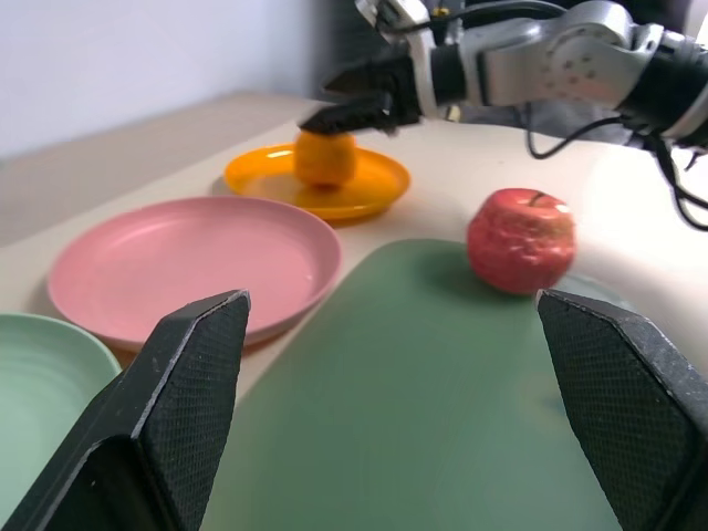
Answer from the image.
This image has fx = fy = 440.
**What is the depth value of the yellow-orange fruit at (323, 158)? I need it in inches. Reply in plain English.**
It's roughly 16.8 inches from the lens.

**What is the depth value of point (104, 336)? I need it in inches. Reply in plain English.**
It's roughly 9.0 inches from the lens.

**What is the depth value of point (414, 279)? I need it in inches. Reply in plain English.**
It's roughly 13.1 inches from the lens.

